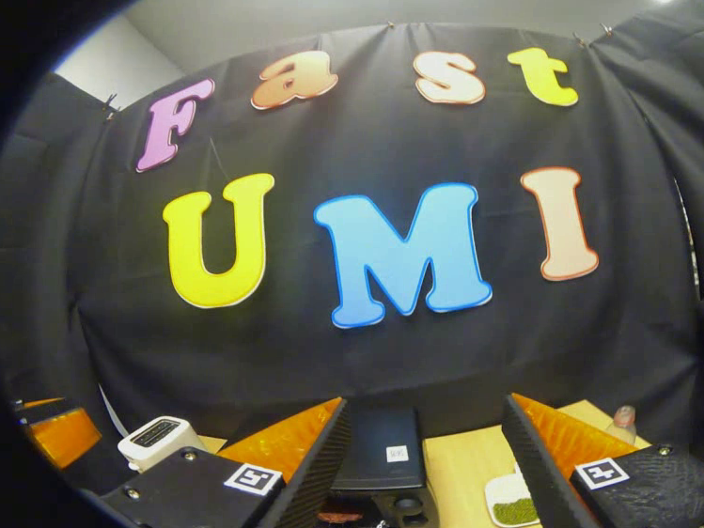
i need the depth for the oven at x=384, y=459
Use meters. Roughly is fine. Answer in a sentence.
The camera is separated from the oven at x=384, y=459 by 0.33 m.
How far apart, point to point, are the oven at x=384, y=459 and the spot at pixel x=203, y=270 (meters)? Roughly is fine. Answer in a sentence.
The actual distance between the oven at x=384, y=459 and the spot at pixel x=203, y=270 is close to 0.57 m.
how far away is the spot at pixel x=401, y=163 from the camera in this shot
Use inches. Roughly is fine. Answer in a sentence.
The estimated depth of the spot at pixel x=401, y=163 from the camera is 24 in.
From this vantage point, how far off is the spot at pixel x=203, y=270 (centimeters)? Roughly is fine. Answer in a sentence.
The estimated depth of the spot at pixel x=203, y=270 from the camera is 65 cm.
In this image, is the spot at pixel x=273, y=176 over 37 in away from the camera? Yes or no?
no
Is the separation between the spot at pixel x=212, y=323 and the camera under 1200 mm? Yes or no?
yes
